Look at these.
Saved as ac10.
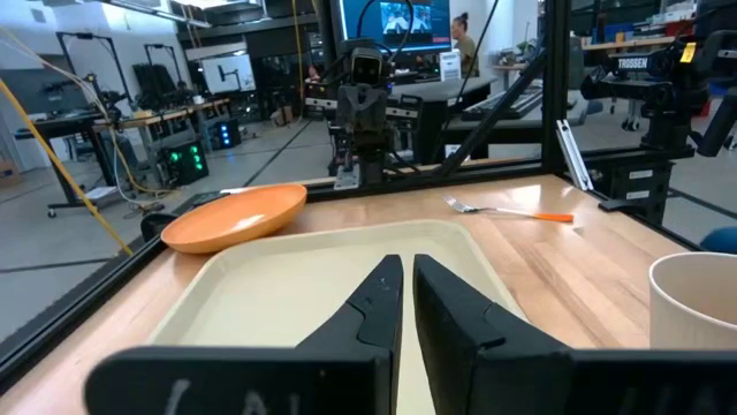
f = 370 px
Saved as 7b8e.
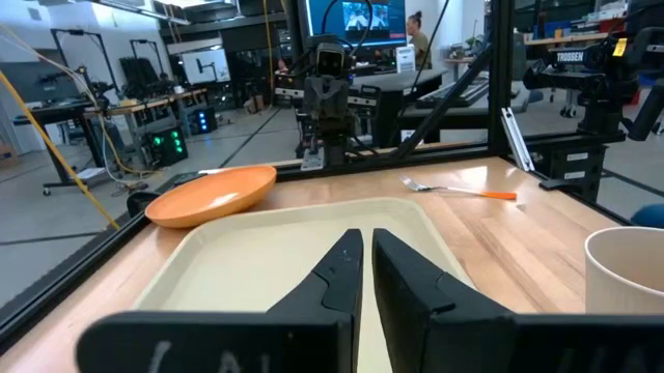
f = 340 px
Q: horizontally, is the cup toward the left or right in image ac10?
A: right
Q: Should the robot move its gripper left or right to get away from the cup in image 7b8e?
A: left
